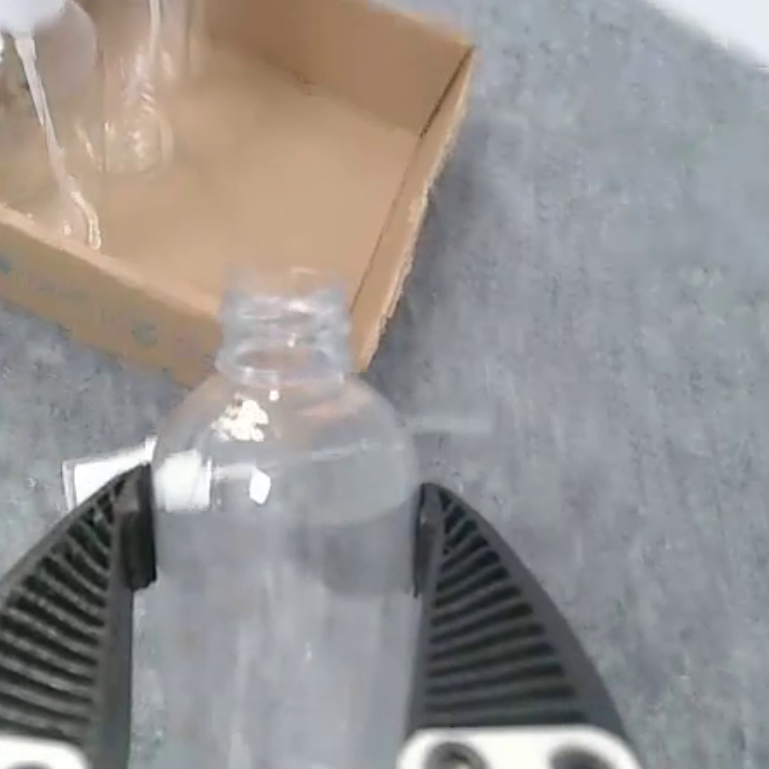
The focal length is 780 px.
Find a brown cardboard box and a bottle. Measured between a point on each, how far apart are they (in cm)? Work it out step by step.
Brown cardboard box: pixel (321, 116), depth ≈ 33.5 cm
Bottle: pixel (281, 619), depth ≈ 13.0 cm
Gap across the image ≈ 15.2 cm
Depth gap = 33.5 - 13.0 = 20.5 cm
Straight-line distance = √(gap across the image² + depth gap²) = √(15.2² + 20.5²) = 25.5 cm
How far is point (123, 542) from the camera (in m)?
0.12
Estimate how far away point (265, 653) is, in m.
0.13
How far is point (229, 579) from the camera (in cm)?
12.8
